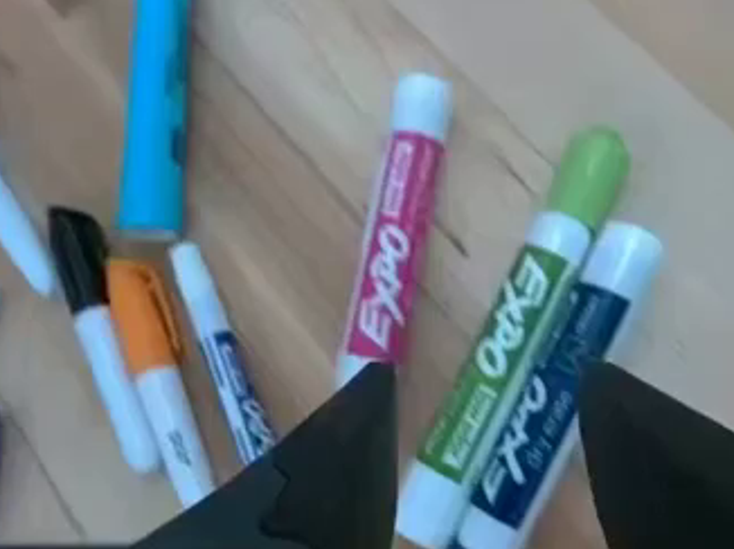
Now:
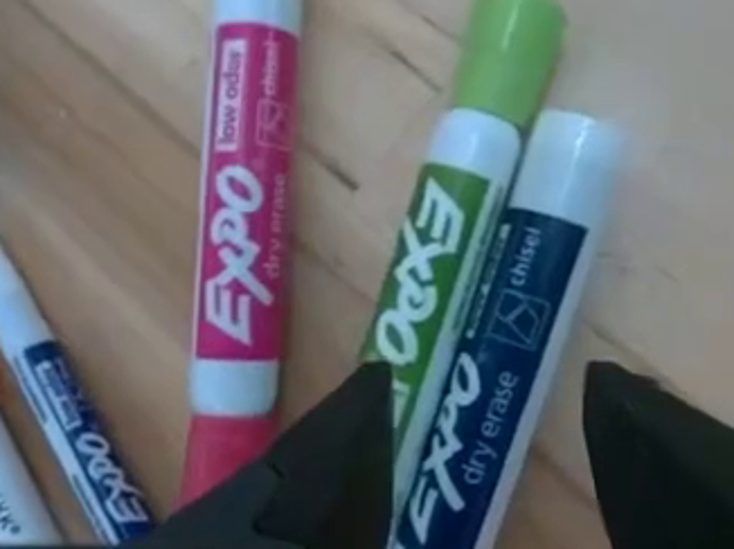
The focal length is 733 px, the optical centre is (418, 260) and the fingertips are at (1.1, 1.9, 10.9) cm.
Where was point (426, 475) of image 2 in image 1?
[498, 458]
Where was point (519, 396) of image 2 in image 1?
[571, 409]
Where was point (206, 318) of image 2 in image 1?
[358, 327]
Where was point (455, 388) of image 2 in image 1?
[527, 399]
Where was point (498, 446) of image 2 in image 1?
[553, 441]
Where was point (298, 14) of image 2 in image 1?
[446, 131]
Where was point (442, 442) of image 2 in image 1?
[513, 435]
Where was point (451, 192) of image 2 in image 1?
[541, 265]
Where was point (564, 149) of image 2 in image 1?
[620, 247]
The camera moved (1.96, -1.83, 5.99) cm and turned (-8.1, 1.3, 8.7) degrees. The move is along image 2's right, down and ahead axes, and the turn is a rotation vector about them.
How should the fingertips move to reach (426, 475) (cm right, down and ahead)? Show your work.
In image 1: (498, 458)
Lens distortion: small
With the camera's turn undone = (498, 458) rotated by (8.1, -1.3, -8.7) degrees = (500, 338)
Disparity in y = 338 - 475 = -137 px
Pixels from centre = 338 - 260 = 78 px
Depth = (focal length * move down - pixels from centre * move ahead) / disparity = (733 * (-1.83) - 78 * 5.99) / (-137) = (-1341.39 - 467.22) / (-137) = -1808.61 / (-137) = 13.2 cm
Right of the camera = (x - centre x) * depth / focal length = (426 - 418) * 13.2 / 733 = 0.1 cm
Down from the camera = (y - centre y) * depth / focal length = (475 - 260) * 13.2 / 733 = 3.9 cm
Offset = (right, down, depth) - fingertips = (0.1, 3.9, 13.2) - (1.1, 1.9, 10.9) = (-1.0, 2.0, 2.3) cm
Between the fingers? no
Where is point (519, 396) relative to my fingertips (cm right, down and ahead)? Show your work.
In image 1: (571, 409)
Lens distortion: small
With the camera's turn undone = (571, 409) rotated by (8.1, -1.3, -8.7) degrees = (564, 280)
Disparity in y = 280 - 396 = -116 px
Pixels from centre = 280 - 260 = 20 px
Depth = (focal length * move down - pixels from centre * move ahead) / disparity = (733 * (-1.83) - 20 * 5.99) / (-116) = (-1341.39 - 119.8) / (-116) = -1461.19 / (-116) = 12.6 cm
Right of the camera = (x - centre x) * depth / focal length = (519 - 418) * 12.6 / 733 = 1.7 cm
Down from the camera = (y - centre y) * depth / focal length = (396 - 260) * 12.6 / 733 = 2.3 cm
Offset = (right, down, depth) - fingertips = (1.7, 2.3, 12.6) - (1.1, 1.9, 10.9) = (0.6, 0.4, 1.7) cm
Between the fingers? maybe
